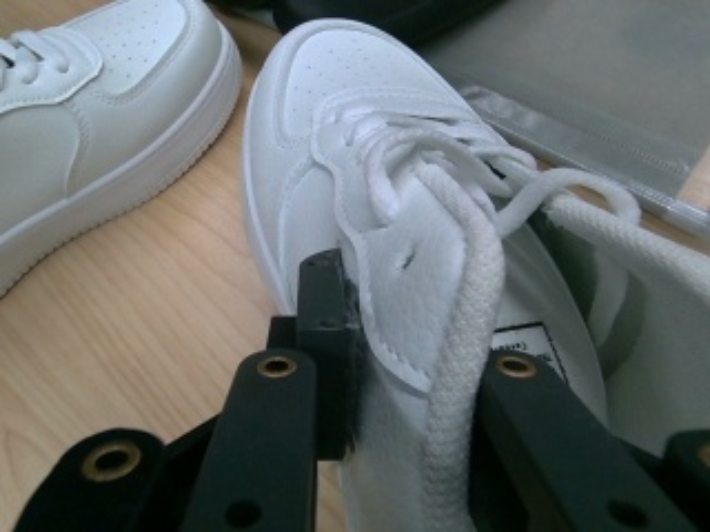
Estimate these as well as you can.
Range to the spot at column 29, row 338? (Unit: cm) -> 21.9
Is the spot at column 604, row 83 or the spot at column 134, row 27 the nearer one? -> spot at column 134, row 27
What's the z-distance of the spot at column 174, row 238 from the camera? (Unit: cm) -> 24.2
